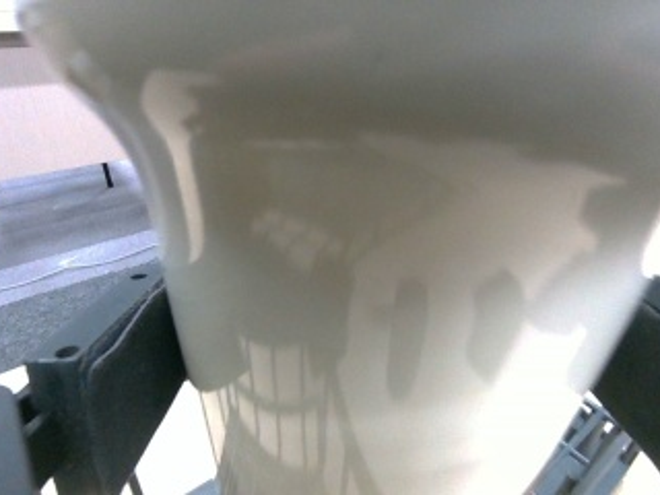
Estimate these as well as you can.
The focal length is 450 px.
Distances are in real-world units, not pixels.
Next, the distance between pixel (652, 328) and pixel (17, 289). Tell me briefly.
About 5.4 feet apart.
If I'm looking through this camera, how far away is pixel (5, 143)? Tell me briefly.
Depth: 4.0 feet.
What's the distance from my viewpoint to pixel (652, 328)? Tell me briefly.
Depth: 0.2 feet.
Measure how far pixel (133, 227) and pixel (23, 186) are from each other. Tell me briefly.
About 2.1 feet.
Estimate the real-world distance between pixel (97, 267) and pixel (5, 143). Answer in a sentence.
The distance is about 1.5 feet.
